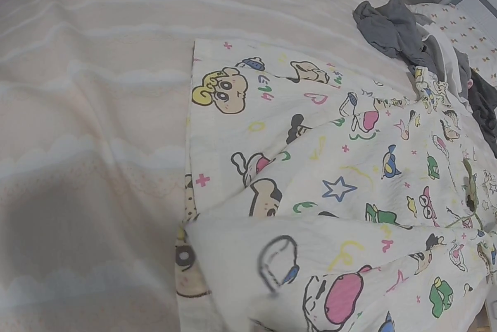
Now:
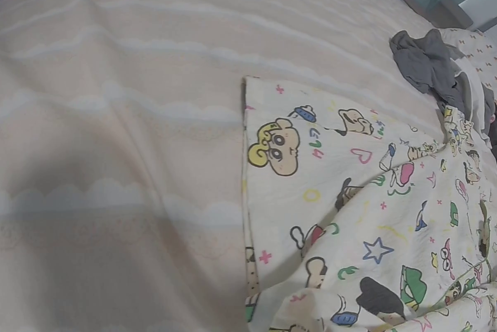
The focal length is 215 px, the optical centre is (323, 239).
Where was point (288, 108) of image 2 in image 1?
[236, 59]
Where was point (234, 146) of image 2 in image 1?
[181, 98]
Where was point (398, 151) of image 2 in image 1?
[361, 101]
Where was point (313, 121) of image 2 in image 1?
[262, 69]
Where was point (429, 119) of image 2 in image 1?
[399, 80]
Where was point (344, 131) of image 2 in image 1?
[296, 78]
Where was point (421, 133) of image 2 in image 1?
[388, 88]
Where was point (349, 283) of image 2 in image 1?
[306, 216]
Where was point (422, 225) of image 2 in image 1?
[395, 172]
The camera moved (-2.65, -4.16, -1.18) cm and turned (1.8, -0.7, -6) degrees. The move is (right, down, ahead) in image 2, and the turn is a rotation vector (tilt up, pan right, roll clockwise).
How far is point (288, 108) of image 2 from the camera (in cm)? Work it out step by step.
Match in image 1: (236, 59)
Lens distortion: too large to triangulate
Estimated depth: about 15.6 cm
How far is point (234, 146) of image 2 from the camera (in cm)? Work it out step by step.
Match in image 1: (181, 98)
Lens distortion: too large to triangulate
Estimated depth: about 13.2 cm
